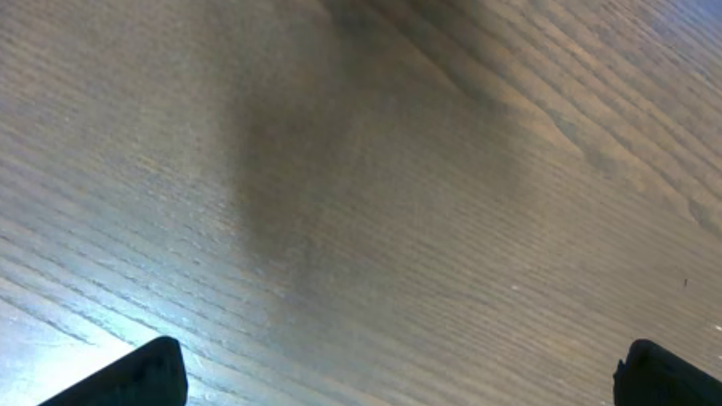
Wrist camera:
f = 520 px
what depth is point (509, 220) at
(A) 432 millimetres
(B) 1055 millimetres
(C) 675 millimetres
(D) 277 millimetres
D
what depth is point (703, 260) at
(A) 140 millimetres
(B) 306 millimetres
(C) 207 millimetres
(D) 95 millimetres
B
what depth is point (714, 52) at
(A) 317 millimetres
(B) 595 millimetres
A
what depth is point (180, 63) at
(A) 242 millimetres
(B) 76 millimetres
(C) 135 millimetres
A
what depth is point (687, 265) at
(A) 153 millimetres
(B) 78 millimetres
(C) 598 millimetres
(D) 303 millimetres
D
what depth is point (531, 308) at
(A) 398 millimetres
(B) 277 millimetres
B
Guess how far point (719, 167) is from the lens.
(A) 168 millimetres
(B) 313 millimetres
B
